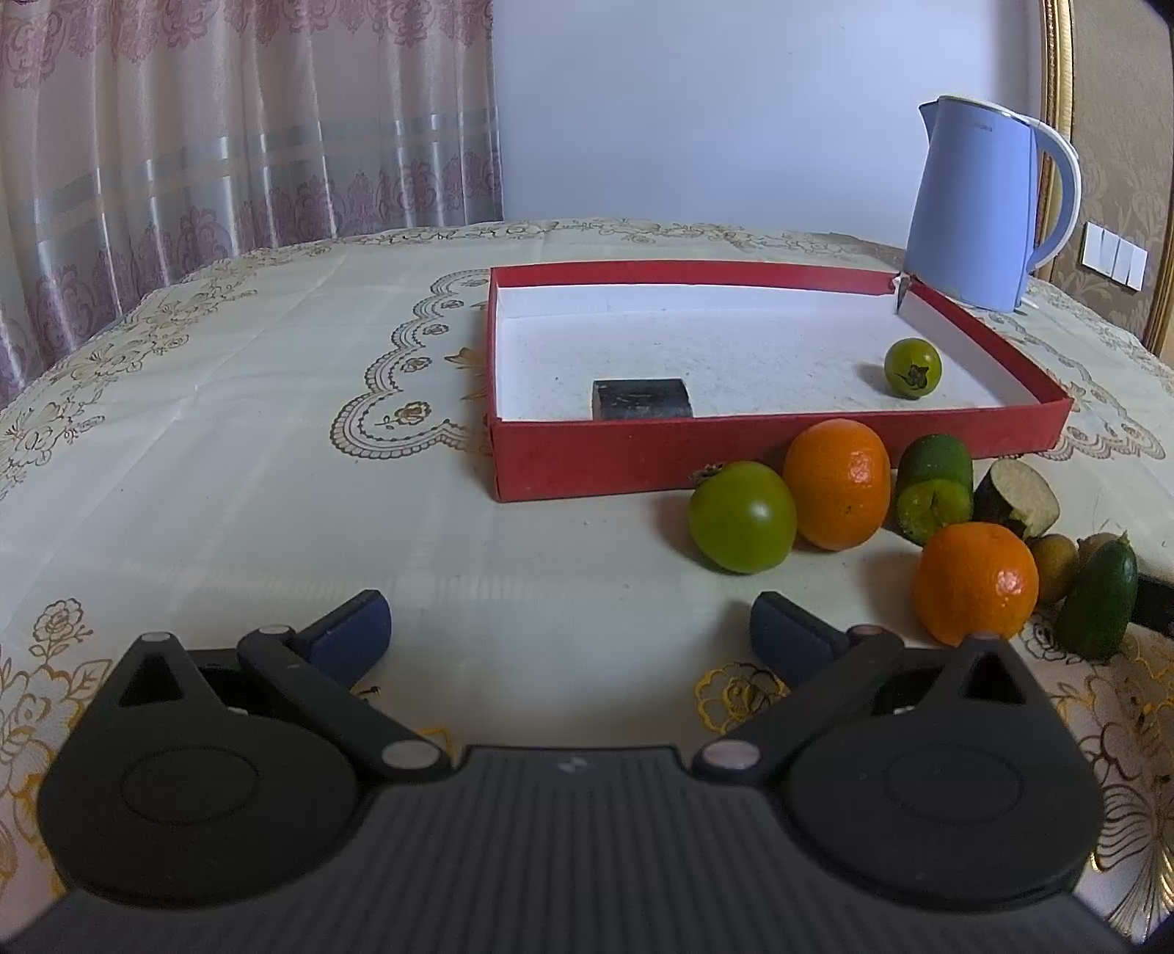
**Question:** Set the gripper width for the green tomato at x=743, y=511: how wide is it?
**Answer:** 1.3 inches.

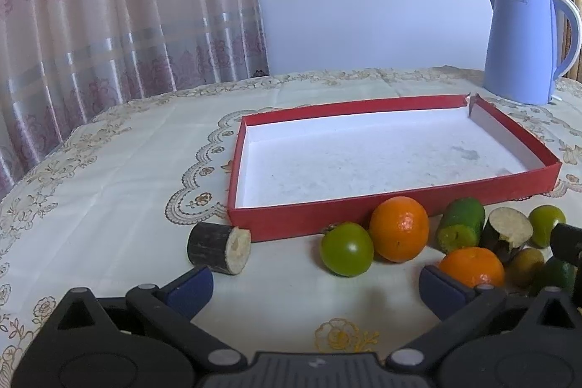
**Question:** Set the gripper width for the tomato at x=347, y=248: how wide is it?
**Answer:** 1.3 inches.

